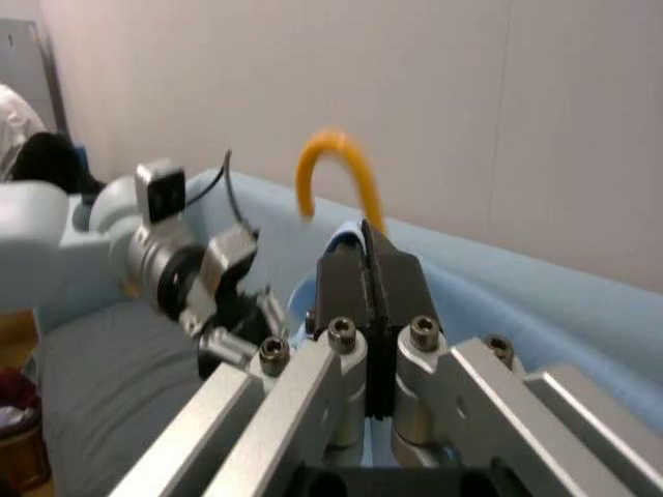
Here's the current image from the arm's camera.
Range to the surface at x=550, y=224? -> 0.621 m or so.
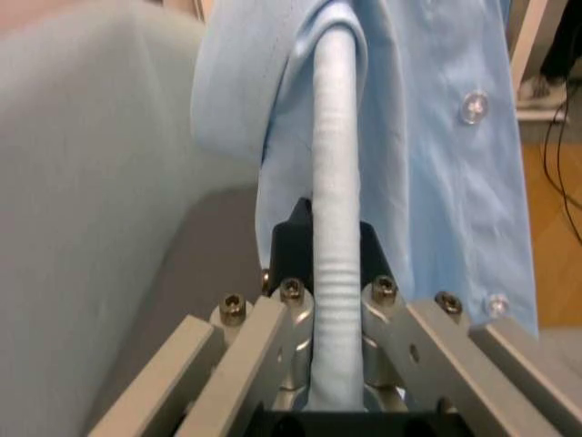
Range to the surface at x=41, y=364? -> 0.412 m or so.
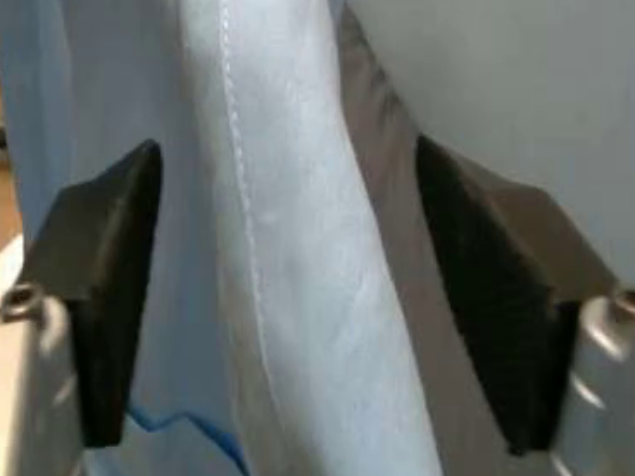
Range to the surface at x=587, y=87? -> 0.667 m or so.
